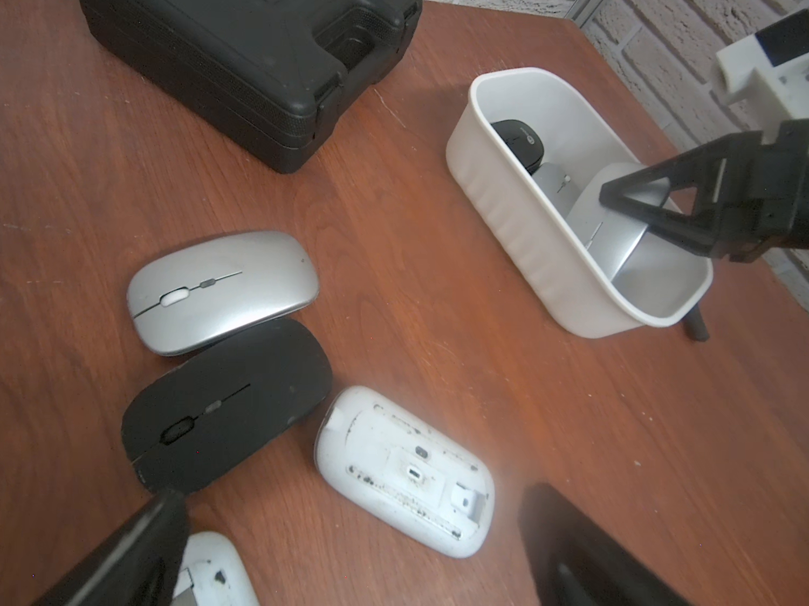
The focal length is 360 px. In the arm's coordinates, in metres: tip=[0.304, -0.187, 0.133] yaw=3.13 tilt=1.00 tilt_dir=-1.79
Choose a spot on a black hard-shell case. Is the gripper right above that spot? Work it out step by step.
Black hard-shell case: pixel (240, 44)
Where the gripper would land: (288, 500)
Error right in the picture ≈ -0.066 m
Error up in the picture ≈ 0.246 m
Picture right, in the arm's axes = (cos(yaw), sin(yaw)) = (cos(3.13), sin(3.13)) = (-1.000, 0.012)
Picture up, in the arm's axes = (-sin(yaw), cos(yaw)) = (-0.012, -1.000)
Move = error right × picture right + error up × picture up = -0.066 × (-1.000, 0.012) + 0.246 × (-0.012, -1.000) = (0.063, -0.247) m
Goal = tip + move = (0.304, -0.187) + (0.063, -0.247) = (0.367, -0.434) m
Distance to move = √(0.063² + (-0.247)²) = 0.255 m
Lined up (within 0.02 m)? 0.255 ≥ 0.02, so no
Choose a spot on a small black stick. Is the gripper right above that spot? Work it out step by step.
Small black stick: pixel (693, 324)
Where the gripper would land: (288, 500)
Error right in the picture ≈ 0.402 m
Error up in the picture ≈ 0.151 m
Picture right, in the arm's axes = (cos(yaw), sin(yaw)) = (cos(3.13), sin(3.13)) = (-1.000, 0.012)
Picture up, in the arm's axes = (-sin(yaw), cos(yaw)) = (-0.012, -1.000)
Move = error right × picture right + error up × picture up = 0.402 × (-1.000, 0.012) + 0.151 × (-0.012, -1.000) = (-0.404, -0.146) m
Goal = tip + move = (0.304, -0.187) + (-0.404, -0.146) = (-0.100, -0.333) m
Distance to move = √((-0.404)² + (-0.146)²) = 0.430 m
Lined up (within 0.02 m)? 0.430 ≥ 0.02, so no
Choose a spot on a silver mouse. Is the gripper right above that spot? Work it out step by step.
Silver mouse: pixel (611, 234)
Where the gripper would land: (288, 500)
Error right in the picture ≈ 0.263 m
Error up in the picture ≈ 0.197 m
Picture right, in the arm's axes = (cos(yaw), sin(yaw)) = (cos(3.13), sin(3.13)) = (-1.000, 0.012)
Picture up, in the arm's axes = (-sin(yaw), cos(yaw)) = (-0.012, -1.000)
Move = error right × picture right + error up × picture up = 0.263 × (-1.000, 0.012) + 0.197 × (-0.012, -1.000) = (-0.265, -0.194) m
Goal = tip + move = (0.304, -0.187) + (-0.265, -0.194) = (0.039, -0.381) m
Distance to move = √((-0.265)² + (-0.194)²) = 0.328 m
Lined up (within 0.02 m)? 0.328 ≥ 0.02, so no
